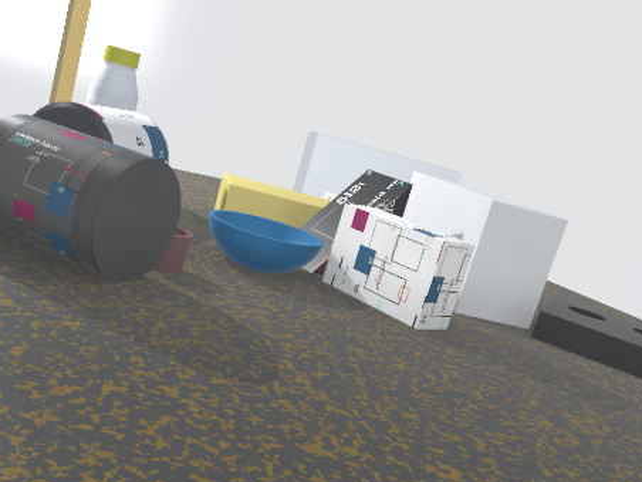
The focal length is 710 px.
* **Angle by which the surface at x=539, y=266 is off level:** 90°
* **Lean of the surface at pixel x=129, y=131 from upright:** 45°
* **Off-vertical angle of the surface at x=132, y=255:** 0°
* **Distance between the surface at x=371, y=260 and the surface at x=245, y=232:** 3 inches
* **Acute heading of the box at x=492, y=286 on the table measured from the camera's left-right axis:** 76°
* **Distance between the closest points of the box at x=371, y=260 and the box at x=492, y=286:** 2 inches
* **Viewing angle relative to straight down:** 81°
